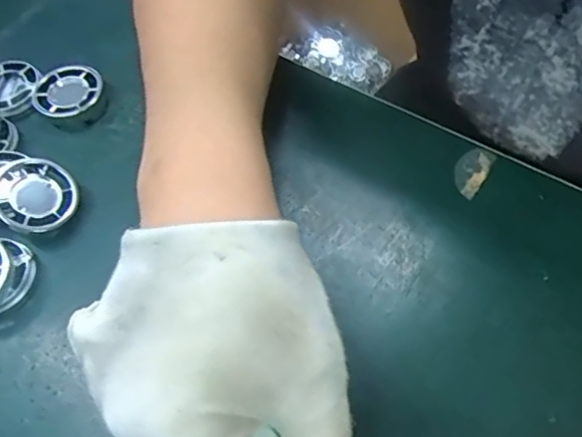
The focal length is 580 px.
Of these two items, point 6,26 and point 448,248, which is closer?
point 448,248

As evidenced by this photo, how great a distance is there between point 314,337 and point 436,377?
0.082 metres

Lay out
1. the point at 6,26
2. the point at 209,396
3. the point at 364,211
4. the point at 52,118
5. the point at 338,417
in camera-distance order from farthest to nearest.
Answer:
the point at 6,26
the point at 52,118
the point at 364,211
the point at 338,417
the point at 209,396

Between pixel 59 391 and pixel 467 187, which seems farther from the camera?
pixel 467 187

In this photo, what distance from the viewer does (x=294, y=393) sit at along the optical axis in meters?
0.197

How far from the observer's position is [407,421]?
0.248 meters

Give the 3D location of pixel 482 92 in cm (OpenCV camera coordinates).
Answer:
(11.3, -7.5, 33.9)

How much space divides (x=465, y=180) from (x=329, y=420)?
0.486 ft

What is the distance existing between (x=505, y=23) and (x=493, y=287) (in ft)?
0.506

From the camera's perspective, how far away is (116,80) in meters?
0.356

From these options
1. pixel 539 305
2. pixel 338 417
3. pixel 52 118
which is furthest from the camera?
pixel 52 118

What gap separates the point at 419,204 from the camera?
0.946ft

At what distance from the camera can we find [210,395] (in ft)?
0.583

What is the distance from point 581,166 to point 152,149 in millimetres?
244

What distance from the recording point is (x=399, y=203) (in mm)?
289

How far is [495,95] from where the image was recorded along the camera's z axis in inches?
13.27

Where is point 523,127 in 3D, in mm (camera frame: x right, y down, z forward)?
(138, -54, 338)

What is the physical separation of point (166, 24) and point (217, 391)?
0.193m

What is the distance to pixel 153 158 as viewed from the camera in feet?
0.770

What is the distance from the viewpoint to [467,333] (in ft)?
0.851

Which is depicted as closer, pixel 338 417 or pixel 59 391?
pixel 338 417

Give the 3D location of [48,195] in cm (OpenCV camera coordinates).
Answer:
(-12.3, -1.2, 30.1)

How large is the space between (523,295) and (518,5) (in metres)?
0.162
